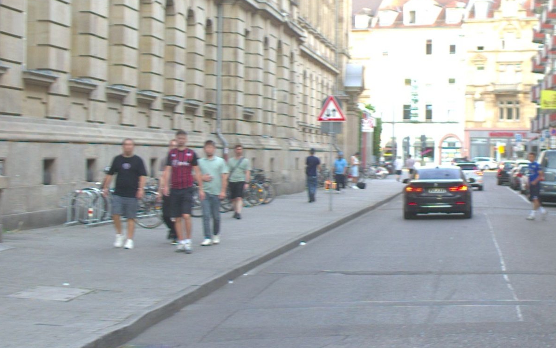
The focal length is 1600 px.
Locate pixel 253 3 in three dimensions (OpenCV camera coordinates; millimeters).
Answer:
(-791, -5468, 51812)

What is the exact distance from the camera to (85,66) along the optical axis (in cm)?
3227

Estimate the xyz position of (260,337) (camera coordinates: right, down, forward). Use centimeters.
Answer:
(-16, 148, 1457)

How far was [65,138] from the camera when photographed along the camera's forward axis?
98.4ft

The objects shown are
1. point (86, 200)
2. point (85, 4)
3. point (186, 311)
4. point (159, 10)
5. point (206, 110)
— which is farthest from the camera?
point (206, 110)

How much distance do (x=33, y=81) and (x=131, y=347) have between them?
15306 millimetres

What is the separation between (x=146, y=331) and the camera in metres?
14.8

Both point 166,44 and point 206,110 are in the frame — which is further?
point 206,110

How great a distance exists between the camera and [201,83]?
47.4 m

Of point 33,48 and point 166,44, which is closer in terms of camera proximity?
point 33,48

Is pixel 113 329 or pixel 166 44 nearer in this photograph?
pixel 113 329

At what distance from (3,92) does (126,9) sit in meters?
14.5

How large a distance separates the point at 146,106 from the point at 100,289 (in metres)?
21.0

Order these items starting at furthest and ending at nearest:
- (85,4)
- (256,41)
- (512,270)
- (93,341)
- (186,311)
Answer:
(256,41)
(85,4)
(512,270)
(186,311)
(93,341)

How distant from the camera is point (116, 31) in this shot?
115 ft

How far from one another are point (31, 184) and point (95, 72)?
22.1ft

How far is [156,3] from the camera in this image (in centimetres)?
4066

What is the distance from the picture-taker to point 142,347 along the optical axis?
14.2 m

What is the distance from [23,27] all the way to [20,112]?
4.83 feet

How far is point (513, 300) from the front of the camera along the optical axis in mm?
17542

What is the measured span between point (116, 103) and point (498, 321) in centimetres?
2091

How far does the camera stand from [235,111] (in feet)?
169

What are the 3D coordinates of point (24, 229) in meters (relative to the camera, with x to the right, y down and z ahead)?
(-4.26, 0.93, 26.79)
